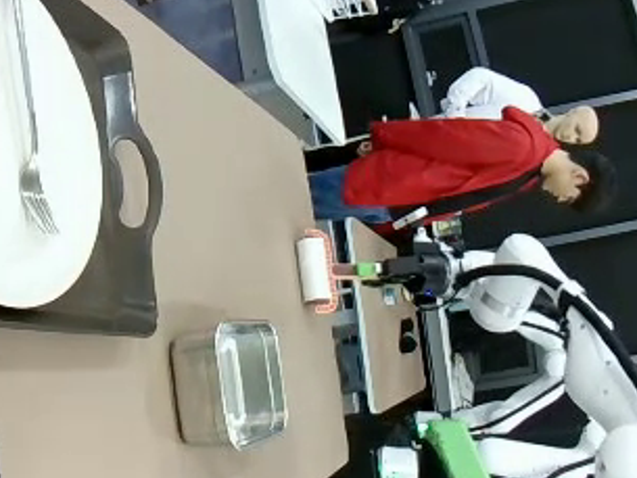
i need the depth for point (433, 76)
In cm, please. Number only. 495
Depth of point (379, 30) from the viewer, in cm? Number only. 481
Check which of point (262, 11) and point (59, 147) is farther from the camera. point (262, 11)
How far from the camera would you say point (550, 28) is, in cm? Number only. 473
